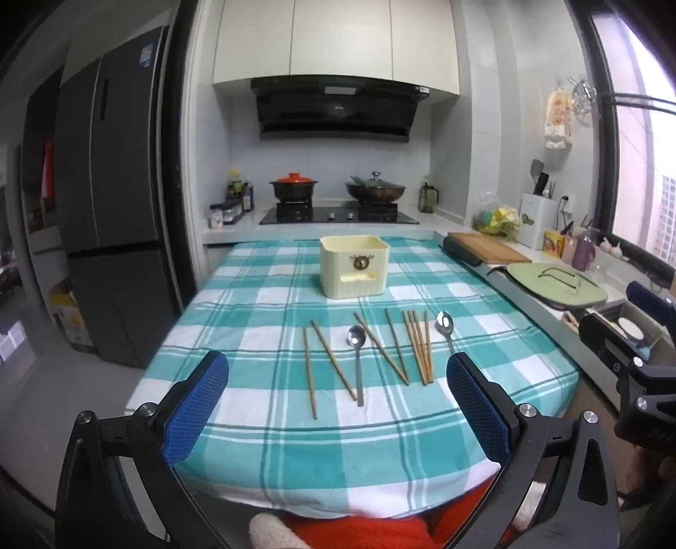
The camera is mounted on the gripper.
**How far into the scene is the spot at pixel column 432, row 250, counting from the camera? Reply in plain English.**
Roughly 39 inches from the viewpoint.

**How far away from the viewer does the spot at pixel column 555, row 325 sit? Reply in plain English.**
Close to 16 inches.

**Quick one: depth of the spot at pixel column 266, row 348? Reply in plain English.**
18 inches or so.

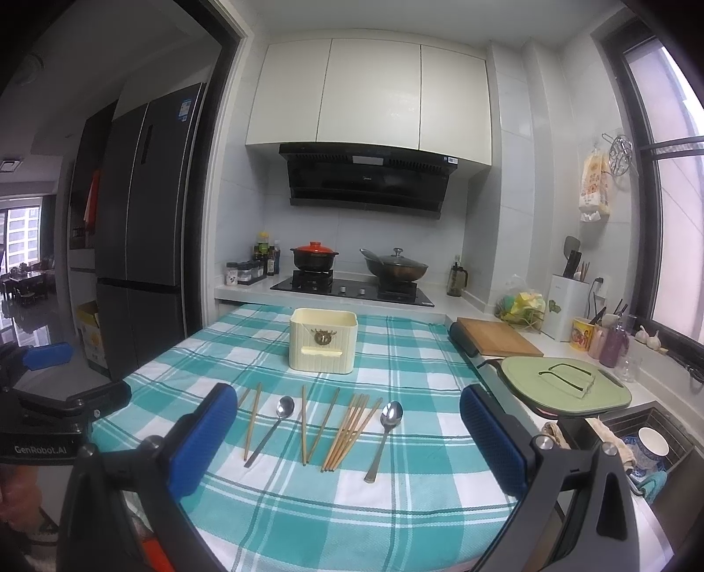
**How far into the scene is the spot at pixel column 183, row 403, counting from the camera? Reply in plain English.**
Roughly 17 inches from the viewpoint.

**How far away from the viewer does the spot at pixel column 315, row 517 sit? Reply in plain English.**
Close to 10 inches.

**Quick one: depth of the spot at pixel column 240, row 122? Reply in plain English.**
40 inches or so.

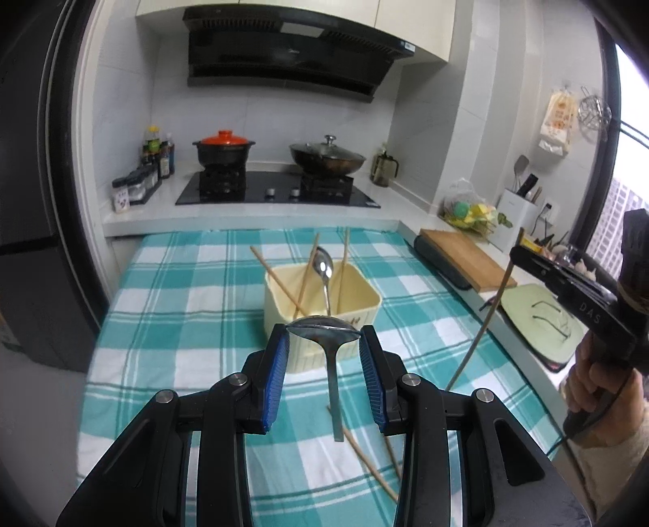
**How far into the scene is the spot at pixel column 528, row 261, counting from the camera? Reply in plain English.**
Roughly 6 inches from the viewpoint.

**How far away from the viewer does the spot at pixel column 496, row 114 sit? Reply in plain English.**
Close to 28 inches.

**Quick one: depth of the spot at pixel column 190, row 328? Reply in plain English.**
16 inches or so.

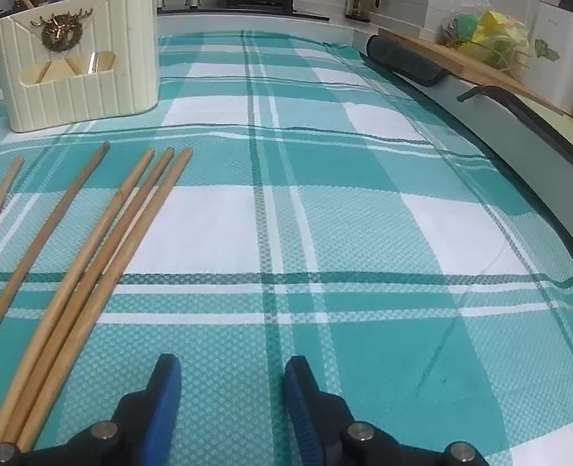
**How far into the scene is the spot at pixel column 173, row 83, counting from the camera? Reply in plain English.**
Roughly 15 inches from the viewpoint.

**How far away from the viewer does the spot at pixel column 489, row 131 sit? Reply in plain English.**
Close to 12 inches.

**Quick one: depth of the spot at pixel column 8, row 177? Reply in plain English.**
8 inches or so.

